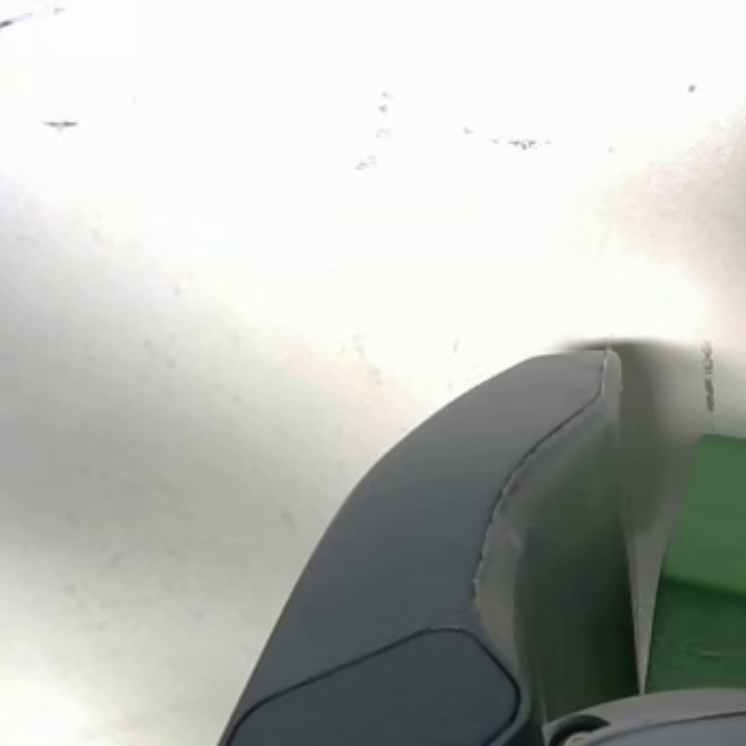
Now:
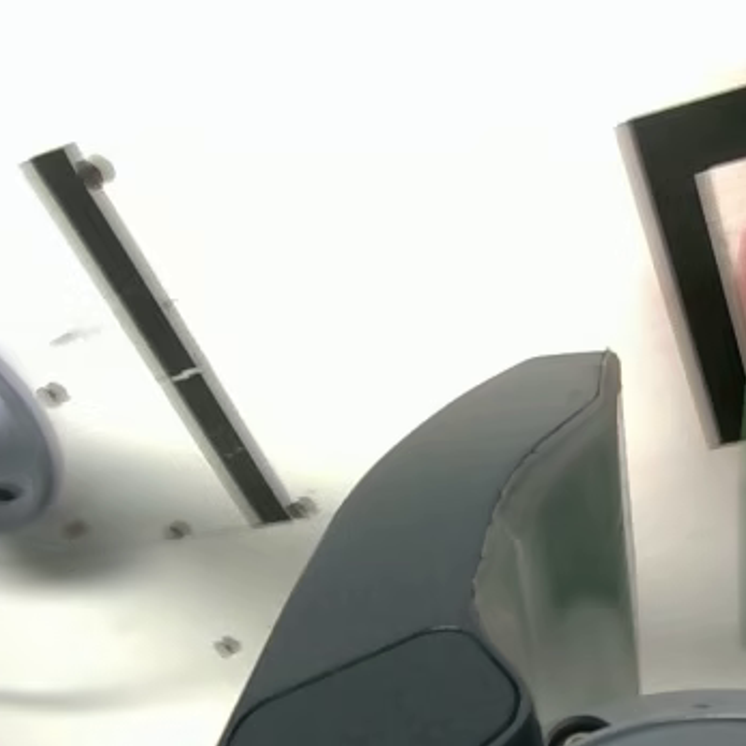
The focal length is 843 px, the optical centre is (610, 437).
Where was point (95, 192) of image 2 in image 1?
out of view
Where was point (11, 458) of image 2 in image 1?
out of view
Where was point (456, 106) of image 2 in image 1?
out of view
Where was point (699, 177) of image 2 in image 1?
out of view
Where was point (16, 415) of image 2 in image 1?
out of view
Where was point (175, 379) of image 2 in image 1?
out of view
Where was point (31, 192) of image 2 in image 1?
out of view
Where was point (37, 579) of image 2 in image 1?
out of view
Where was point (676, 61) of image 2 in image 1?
out of view
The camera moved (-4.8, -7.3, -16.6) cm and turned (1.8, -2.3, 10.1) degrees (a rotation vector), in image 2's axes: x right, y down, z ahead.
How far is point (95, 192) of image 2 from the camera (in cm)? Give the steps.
Same point in image 1: out of view, so can't triangulate
Depth by eye ≈ 26.9 cm
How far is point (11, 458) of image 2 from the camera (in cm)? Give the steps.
Same point in image 1: out of view, so can't triangulate
Depth by eye ≈ 32.3 cm
